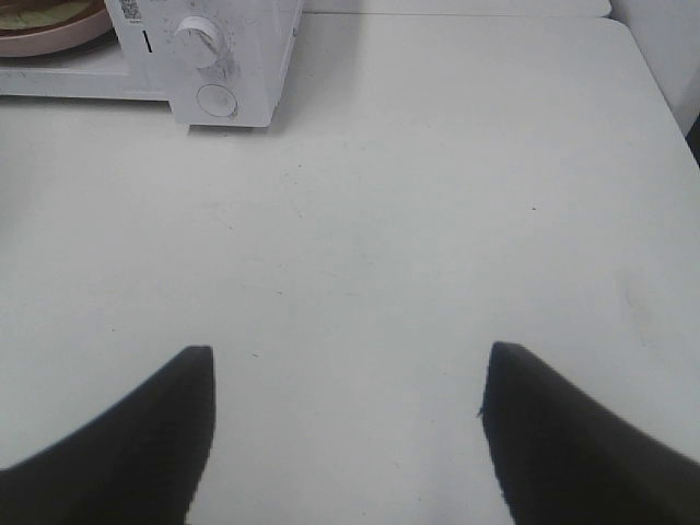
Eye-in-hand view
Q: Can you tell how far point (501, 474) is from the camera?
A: 11.2 cm
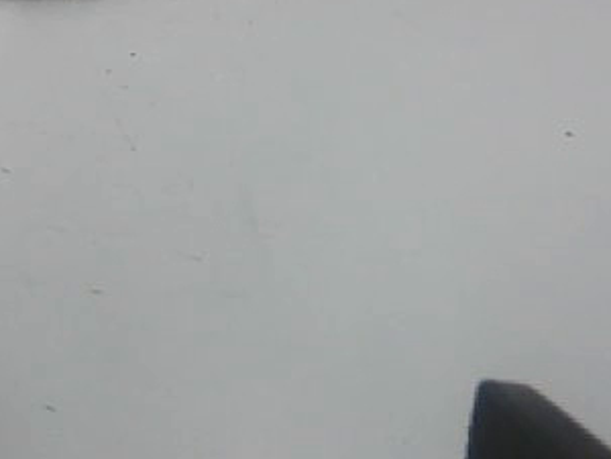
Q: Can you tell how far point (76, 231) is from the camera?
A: 44.2 cm
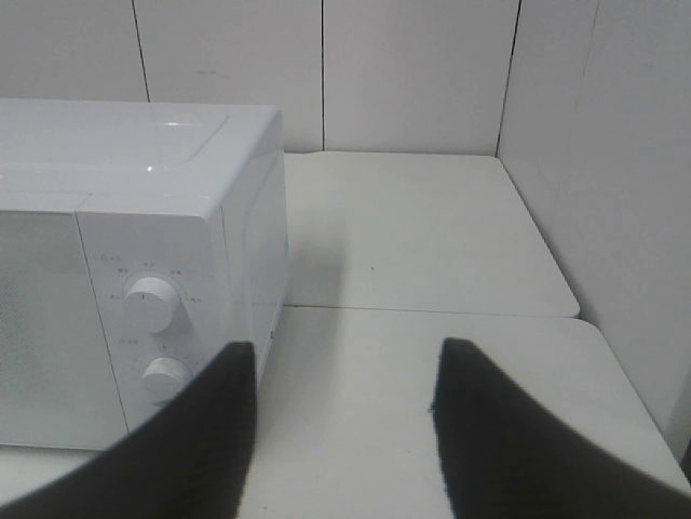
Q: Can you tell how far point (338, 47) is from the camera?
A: 103.4 cm
